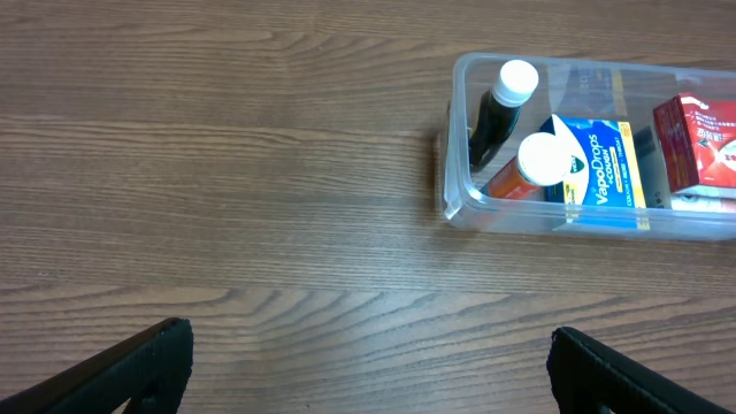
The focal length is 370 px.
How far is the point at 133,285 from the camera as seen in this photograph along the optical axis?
0.323 meters

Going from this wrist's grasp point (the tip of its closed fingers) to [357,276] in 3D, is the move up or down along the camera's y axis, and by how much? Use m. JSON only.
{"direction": "down", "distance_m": 0.029}

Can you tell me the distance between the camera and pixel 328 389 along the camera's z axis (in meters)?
0.309

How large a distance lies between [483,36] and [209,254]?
0.384 meters

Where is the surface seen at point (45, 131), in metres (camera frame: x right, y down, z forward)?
(-0.317, -0.074, 0.362)

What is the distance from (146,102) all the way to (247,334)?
10.09 inches

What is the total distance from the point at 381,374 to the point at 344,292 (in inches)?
2.96

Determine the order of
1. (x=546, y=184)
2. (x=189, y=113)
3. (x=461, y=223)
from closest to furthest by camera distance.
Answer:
1. (x=546, y=184)
2. (x=461, y=223)
3. (x=189, y=113)

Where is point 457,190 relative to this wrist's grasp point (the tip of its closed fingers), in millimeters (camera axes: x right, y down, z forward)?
(68, -47, 190)

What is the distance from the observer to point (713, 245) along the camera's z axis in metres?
0.373

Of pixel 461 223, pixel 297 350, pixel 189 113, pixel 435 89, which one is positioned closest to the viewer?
pixel 297 350

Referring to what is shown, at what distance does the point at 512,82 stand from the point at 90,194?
15.05 inches

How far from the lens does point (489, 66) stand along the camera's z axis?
1.021 feet

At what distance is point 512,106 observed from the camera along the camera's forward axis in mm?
290

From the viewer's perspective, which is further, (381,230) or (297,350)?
(381,230)

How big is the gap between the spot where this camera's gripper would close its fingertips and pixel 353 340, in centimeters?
24.1

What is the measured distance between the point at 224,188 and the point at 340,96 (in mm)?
153

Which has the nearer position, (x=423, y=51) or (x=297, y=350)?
(x=297, y=350)

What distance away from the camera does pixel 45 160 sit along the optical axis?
353 mm

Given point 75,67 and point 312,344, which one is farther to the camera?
point 75,67

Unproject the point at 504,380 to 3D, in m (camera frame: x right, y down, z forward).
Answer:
(0.116, 0.149, 0.321)

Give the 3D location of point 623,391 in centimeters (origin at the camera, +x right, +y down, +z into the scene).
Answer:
(4.7, 3.4, 6.8)

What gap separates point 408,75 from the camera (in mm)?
413

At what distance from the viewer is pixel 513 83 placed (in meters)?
0.277

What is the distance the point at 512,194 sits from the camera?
0.879ft

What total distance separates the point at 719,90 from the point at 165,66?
1.751 ft

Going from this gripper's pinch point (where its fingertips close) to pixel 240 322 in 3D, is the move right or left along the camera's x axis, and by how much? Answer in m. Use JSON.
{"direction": "left", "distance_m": 0.110}
